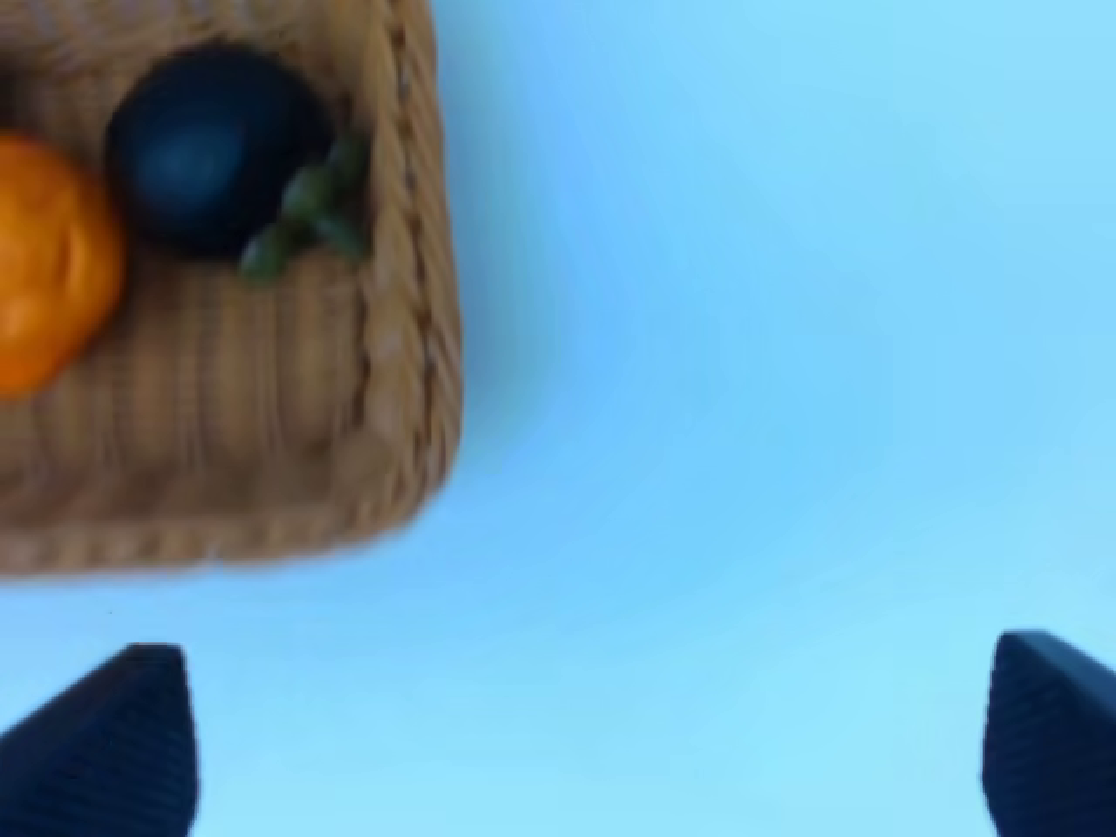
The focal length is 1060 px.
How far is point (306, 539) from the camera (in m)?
0.264
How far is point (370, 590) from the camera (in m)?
0.338
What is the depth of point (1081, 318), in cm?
33.9
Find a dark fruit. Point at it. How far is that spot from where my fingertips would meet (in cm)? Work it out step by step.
Where the fingertips would meet: at (583, 684), depth ≈ 12.0 cm
Dark fruit: at (213, 150), depth ≈ 28.9 cm
Forward = object depth − fingertip depth = 28.9 − 12.0 = 16.9 cm
Right of the fingertips ≈ -9.6 cm
Down from the fingertips ≈ -10.3 cm
Distance = √(forward² + right² + down²) = √(16.9² + (-9.6)² + (-10.3)²) = 22.0 cm
